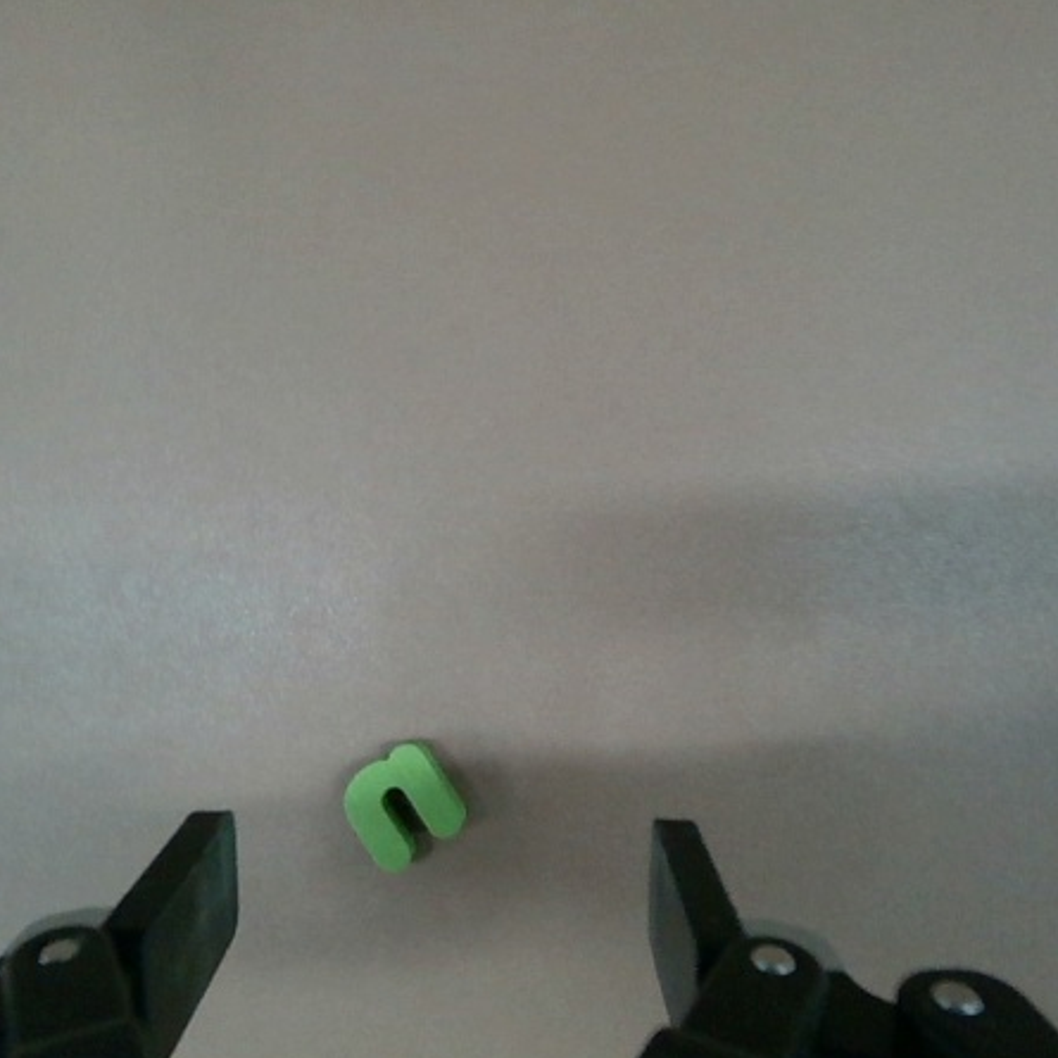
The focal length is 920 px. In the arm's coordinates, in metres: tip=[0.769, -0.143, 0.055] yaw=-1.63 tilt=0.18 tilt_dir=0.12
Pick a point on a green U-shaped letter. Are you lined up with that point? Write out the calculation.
Green U-shaped letter: pixel (407, 804)
Spot straight below the gripper: (462, 818)
Gap right in the picture ≈ -0.013 m
Gap up in the picture ≈ 0.002 m
Picture right, in the arm's axes = (cos(yaw), sin(yaw)) = (cos(-1.63), sin(-1.63)) = (-0.059, -0.998)
Picture up, in the arm's axes = (-sin(yaw), cos(yaw)) = (0.998, -0.059)
Move = gap right × picture right + gap up × picture up = -0.013 × (-0.059, -0.998) + 0.002 × (0.998, -0.059) = (0.003, 0.013) m
New position = tip + move = (0.769, -0.143) + (0.003, 0.013) = (0.772, -0.130) m
Length of the move = √(0.003² + 0.013²) = 0.013 m
Lined up (within 0.02 m)? 0.013 < 0.02, so yes
